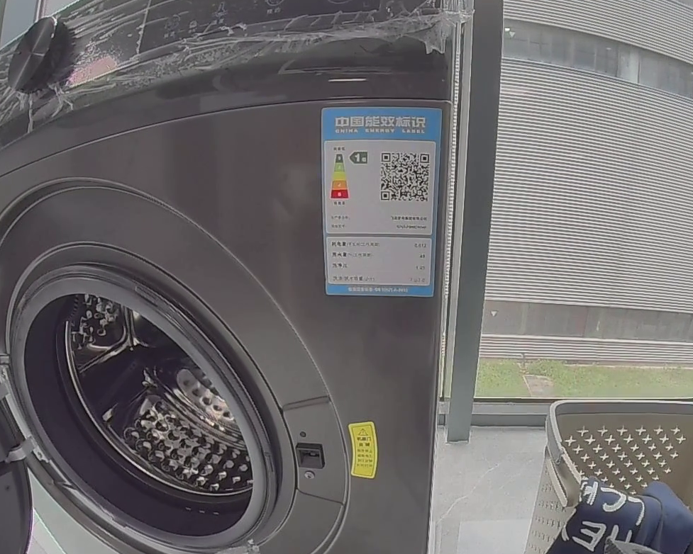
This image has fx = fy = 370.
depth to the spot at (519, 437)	93.9 cm
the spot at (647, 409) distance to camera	47.5 cm
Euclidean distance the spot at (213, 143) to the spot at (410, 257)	14.2 cm
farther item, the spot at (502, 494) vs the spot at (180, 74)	the spot at (502, 494)
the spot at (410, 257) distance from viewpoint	22.3 cm
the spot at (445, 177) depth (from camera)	21.2 cm
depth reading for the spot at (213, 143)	23.3 cm
